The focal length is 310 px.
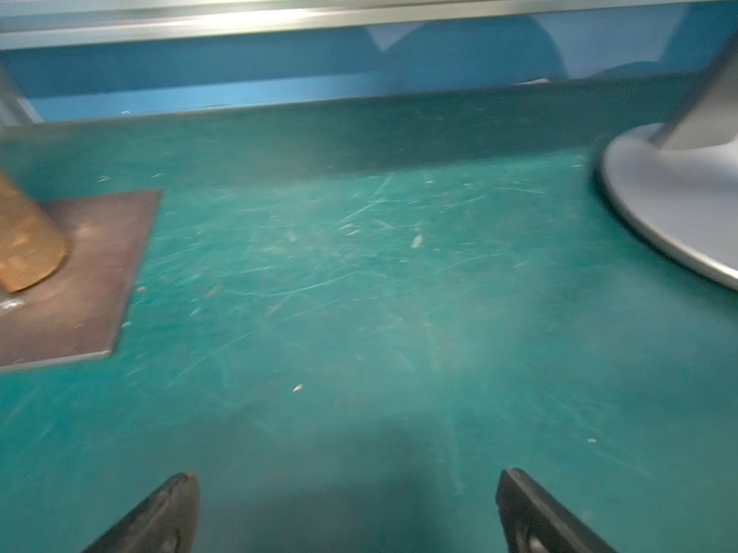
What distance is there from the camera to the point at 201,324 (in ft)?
0.548

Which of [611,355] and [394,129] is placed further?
[394,129]

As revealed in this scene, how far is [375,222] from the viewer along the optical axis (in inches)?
8.76

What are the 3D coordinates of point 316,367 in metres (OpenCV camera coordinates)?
(-0.027, 0.044, 0.153)

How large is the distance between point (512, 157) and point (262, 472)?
0.930ft

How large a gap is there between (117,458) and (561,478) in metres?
0.189

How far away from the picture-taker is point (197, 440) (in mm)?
130

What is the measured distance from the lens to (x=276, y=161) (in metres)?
0.268

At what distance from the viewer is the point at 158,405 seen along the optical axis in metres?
0.139

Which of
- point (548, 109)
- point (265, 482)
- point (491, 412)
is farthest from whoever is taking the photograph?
point (548, 109)

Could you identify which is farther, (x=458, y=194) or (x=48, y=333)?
(x=458, y=194)

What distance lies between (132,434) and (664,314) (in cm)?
28.1

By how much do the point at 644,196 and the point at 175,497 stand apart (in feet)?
0.992

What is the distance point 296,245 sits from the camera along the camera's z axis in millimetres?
207

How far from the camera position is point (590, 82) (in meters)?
0.378

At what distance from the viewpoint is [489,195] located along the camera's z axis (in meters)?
0.245

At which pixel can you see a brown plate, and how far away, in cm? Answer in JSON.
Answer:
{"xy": [32, 311], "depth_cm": 16.8}

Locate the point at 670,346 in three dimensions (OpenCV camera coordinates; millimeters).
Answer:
(157, 34, 170)
